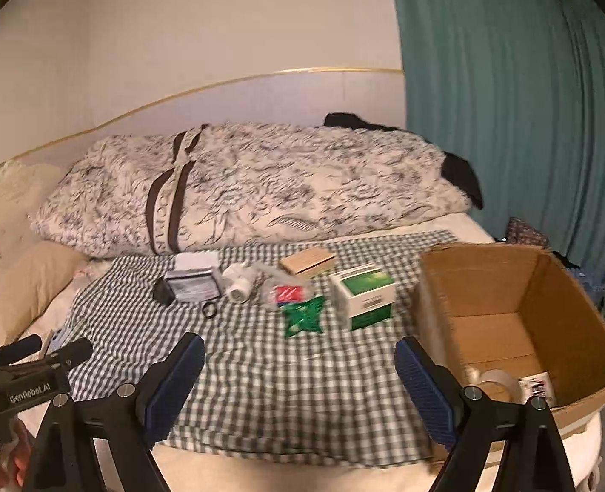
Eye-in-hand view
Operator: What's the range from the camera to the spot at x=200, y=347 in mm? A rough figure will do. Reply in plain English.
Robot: The spot at x=200, y=347 lies at roughly 95 millimeters from the camera.
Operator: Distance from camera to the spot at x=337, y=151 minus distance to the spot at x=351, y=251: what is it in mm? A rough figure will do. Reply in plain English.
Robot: The range offset of the spot at x=337, y=151 beyond the spot at x=351, y=251 is 204 millimeters.
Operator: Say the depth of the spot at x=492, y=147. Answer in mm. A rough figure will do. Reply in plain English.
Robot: Along the camera's viewing axis, the spot at x=492, y=147 is 1240 millimeters out.
